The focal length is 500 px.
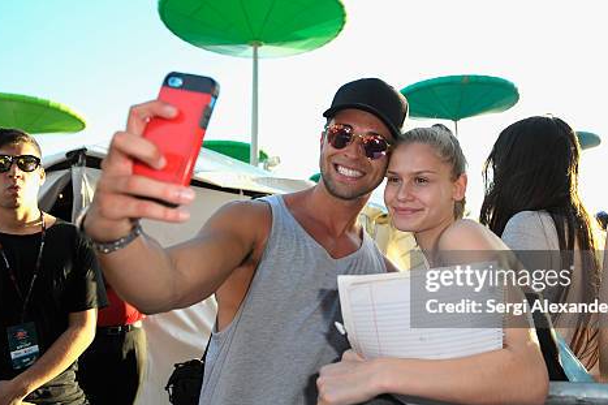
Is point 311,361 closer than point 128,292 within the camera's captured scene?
No

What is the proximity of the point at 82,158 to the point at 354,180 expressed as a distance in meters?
3.76

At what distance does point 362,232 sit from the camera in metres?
2.34

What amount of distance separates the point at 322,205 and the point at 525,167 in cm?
101

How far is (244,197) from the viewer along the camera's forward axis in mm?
6136

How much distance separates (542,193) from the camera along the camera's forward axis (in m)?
2.27

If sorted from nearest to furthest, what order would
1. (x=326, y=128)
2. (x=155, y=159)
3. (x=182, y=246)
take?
(x=155, y=159), (x=182, y=246), (x=326, y=128)

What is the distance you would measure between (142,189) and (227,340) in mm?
941

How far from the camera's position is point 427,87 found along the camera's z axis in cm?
1304

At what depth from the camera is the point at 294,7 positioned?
30.9 ft

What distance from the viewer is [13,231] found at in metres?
3.42

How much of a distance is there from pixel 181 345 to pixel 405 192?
444 cm

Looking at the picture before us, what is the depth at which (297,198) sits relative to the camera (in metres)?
2.25

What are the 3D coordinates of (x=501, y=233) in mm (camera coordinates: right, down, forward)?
(974, 154, 2393)

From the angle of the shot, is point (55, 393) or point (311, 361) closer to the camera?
point (311, 361)

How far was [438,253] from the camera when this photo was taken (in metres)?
1.44

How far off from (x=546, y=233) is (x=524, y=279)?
63 cm

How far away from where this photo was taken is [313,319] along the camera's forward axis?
185 cm

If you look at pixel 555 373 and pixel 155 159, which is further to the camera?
pixel 555 373

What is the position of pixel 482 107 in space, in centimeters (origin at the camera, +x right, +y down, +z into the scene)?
(511, -273, 1397)

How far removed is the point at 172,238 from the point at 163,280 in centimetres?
466

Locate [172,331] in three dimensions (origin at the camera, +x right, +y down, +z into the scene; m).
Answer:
(-1.46, 1.44, 5.69)

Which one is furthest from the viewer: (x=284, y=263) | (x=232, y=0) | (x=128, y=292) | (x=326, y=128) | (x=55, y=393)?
(x=232, y=0)
